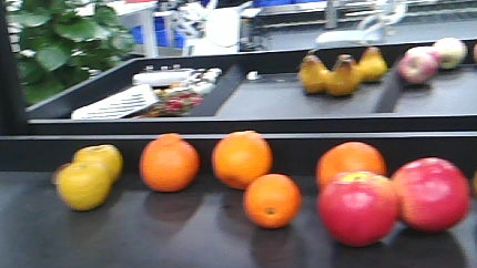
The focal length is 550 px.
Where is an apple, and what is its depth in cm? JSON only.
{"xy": [433, 189], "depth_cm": 66.3}
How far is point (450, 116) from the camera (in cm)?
94.2
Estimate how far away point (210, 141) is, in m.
0.967
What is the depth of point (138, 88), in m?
1.500
